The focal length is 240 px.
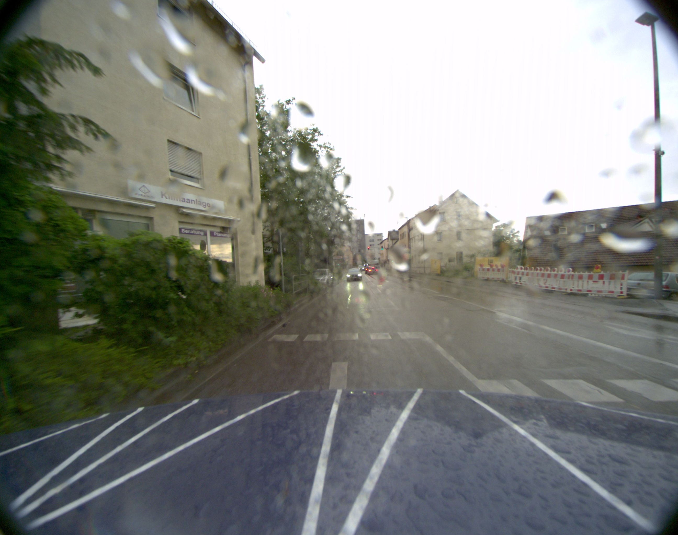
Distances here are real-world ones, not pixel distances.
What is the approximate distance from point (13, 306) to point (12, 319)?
121mm

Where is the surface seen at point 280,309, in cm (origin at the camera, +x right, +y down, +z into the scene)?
(-181, 119, 717)

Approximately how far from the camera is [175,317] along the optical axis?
3543mm

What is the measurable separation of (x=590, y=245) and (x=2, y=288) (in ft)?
113

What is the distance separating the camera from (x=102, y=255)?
3324mm

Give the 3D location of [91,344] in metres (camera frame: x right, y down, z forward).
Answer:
(-3.57, 1.06, 3.42)

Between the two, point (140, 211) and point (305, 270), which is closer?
point (140, 211)

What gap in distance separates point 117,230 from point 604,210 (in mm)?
54345

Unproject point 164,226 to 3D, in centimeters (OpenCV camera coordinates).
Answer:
(-571, -141, 774)

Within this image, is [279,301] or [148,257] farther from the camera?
[279,301]

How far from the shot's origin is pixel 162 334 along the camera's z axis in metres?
3.36

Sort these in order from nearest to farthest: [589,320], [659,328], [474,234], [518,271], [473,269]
[659,328] < [589,320] < [518,271] < [473,269] < [474,234]

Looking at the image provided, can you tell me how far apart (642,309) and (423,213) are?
37.6 meters

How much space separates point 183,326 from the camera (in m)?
3.60

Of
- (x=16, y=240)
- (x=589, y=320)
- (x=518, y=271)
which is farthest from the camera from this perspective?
(x=518, y=271)

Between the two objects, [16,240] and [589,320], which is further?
[589,320]

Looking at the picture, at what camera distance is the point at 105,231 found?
6.61 metres

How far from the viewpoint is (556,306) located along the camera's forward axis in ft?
39.8

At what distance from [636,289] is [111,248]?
1693 centimetres

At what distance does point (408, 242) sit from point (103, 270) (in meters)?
46.0

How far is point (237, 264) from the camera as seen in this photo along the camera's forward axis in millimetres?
10204

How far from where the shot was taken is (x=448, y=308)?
923 centimetres

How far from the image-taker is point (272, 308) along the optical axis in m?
7.01
